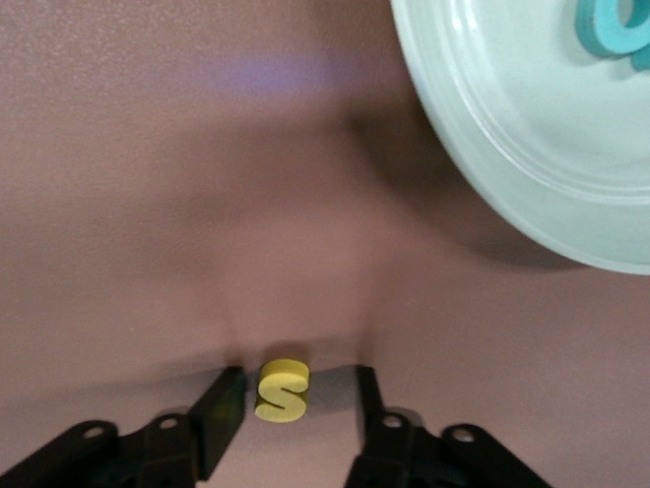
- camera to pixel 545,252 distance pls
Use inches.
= 5.7
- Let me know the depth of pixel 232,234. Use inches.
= 5.2
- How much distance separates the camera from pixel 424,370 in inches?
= 6.3
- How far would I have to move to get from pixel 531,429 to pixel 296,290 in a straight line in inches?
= 5.1
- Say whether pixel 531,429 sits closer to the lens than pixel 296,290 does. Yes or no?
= no
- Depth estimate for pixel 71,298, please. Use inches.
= 5.2
